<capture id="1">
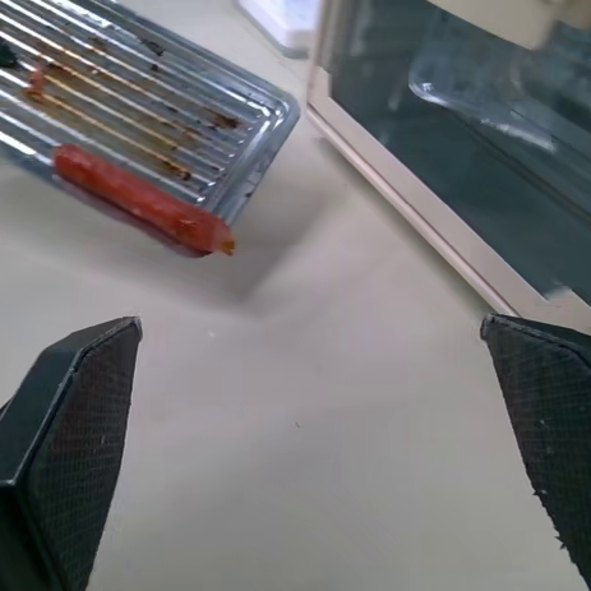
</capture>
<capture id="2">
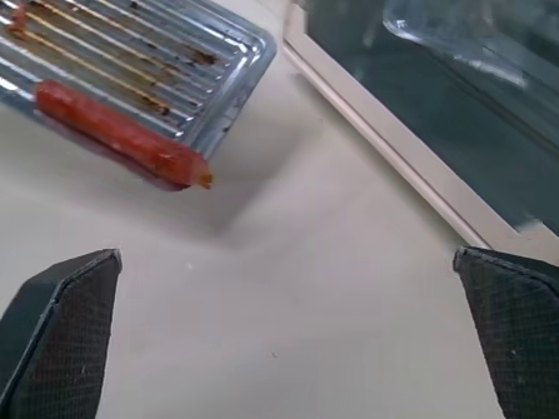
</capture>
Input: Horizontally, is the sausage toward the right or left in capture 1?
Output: left
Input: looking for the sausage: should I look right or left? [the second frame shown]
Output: left
